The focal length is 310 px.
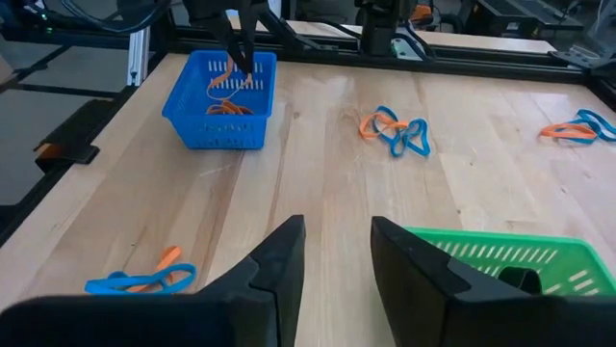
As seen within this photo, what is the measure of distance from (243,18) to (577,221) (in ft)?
1.290

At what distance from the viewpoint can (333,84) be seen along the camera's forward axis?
0.487 metres

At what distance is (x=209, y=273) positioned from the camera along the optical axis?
260 millimetres

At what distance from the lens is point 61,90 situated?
1814mm

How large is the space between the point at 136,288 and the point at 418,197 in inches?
10.85

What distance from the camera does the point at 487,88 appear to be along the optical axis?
0.504 meters

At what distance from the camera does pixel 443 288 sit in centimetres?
6.1

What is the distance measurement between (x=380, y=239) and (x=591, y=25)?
392.5 cm

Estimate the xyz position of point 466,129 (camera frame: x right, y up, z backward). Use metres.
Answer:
(0.212, 0.062, -0.423)

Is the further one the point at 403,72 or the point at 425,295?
the point at 403,72

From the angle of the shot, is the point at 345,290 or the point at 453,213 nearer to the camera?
the point at 345,290

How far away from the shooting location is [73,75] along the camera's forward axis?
1.973 m

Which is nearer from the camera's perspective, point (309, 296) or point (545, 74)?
point (309, 296)

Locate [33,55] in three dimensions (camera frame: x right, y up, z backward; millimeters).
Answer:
(-1875, 808, -2087)

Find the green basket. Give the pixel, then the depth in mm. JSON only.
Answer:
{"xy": [500, 259], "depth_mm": 246}

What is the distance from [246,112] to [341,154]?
0.142 m

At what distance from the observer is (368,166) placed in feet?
1.184

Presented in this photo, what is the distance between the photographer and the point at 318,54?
524 millimetres
